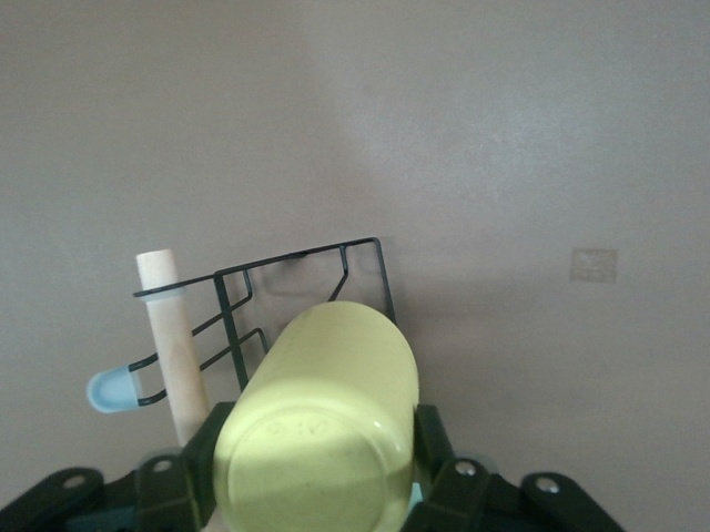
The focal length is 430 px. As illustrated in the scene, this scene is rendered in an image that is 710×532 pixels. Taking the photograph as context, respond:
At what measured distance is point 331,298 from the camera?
319 millimetres

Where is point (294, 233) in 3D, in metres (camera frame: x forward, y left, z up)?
(0.327, 0.048, 0.026)

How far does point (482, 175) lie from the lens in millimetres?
300

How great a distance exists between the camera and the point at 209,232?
0.339m

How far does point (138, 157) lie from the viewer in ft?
1.126

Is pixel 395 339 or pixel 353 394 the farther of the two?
pixel 395 339

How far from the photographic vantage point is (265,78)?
1.048 ft

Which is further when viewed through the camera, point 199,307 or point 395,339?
point 199,307

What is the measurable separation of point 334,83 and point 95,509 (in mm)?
288

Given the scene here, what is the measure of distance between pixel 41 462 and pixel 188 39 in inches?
15.45

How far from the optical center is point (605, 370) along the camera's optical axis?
298 millimetres

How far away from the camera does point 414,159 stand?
307 mm

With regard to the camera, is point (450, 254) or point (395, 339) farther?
point (450, 254)

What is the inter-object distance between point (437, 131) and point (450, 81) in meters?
0.035

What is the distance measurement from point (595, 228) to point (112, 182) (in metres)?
0.370

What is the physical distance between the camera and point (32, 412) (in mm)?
384

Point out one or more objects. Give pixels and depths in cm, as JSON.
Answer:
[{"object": "yellow cup", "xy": [323, 411], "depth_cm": 11.9}]

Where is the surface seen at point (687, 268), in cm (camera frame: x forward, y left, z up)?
(28.3, -21.9, -0.1)
